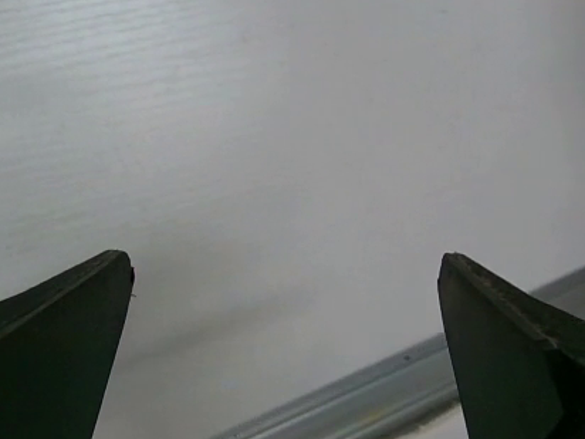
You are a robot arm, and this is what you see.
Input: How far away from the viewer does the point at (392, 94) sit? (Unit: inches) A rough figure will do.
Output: 13 in.
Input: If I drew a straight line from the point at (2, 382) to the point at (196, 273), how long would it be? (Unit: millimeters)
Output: 199 mm.
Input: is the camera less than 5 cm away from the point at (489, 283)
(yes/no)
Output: No.
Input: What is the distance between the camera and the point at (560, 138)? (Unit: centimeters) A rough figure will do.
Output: 38 cm.
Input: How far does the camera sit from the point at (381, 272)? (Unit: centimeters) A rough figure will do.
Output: 33 cm.
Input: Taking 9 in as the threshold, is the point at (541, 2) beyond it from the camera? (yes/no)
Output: Yes.
